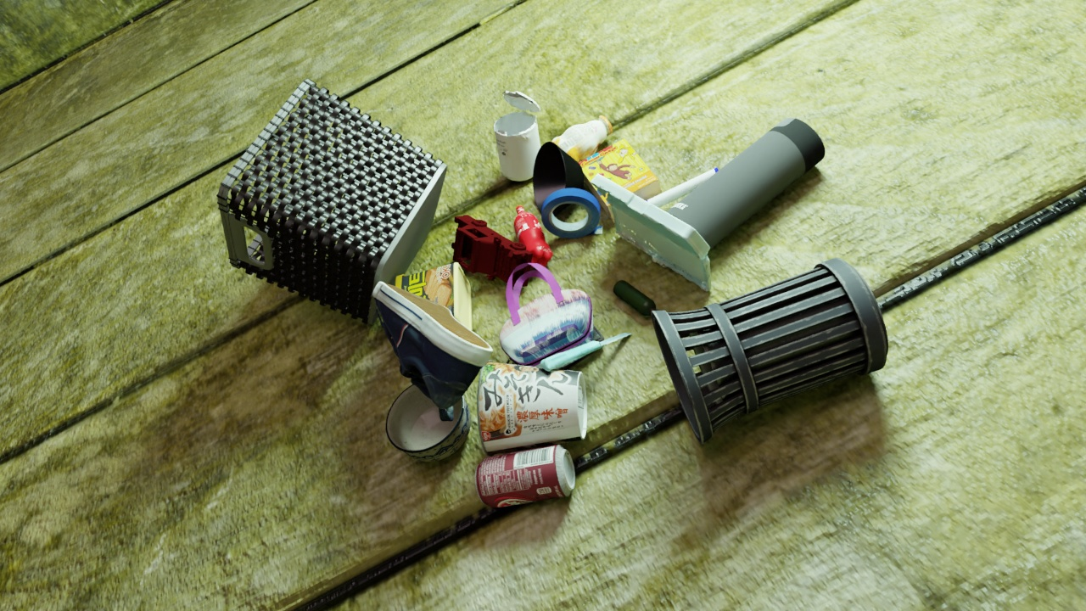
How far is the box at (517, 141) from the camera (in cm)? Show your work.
Edges: (516, 91), (519, 181)
Real size: about 15.4 cm
Size in pixels = sqrt((519 - 516)^2 + (181 - 91)^2) = 90 px
Focal length: about 780 px
Depth = focal length * real size / size in pixels = 780 * 15.4 / 90 = 133.5 cm
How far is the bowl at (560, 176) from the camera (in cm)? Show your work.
Edges: (541, 147), (541, 213)
Real size: about 10.9 cm
Size in pixels = 213 - 147 = 66 px
Depth = focal length * real size / size in pixels = 780 * 10.9 / 66 = 128.8 cm
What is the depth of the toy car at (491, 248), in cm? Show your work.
Edges: (456, 216), (530, 261)
Real size: about 13.6 cm
Size in pixels = sqrt((530 - 456)^2 + (261 - 216)^2) = 87 px
Depth = focal length * real size / size in pixels = 780 * 13.6 / 87 = 121.9 cm
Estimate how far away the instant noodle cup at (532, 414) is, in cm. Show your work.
Edges: (477, 407), (587, 407)
Real size: about 14.1 cm
Size in pixels = 587 - 477 = 110 px
Depth = focal length * real size / size in pixels = 780 * 14.1 / 110 = 100.0 cm
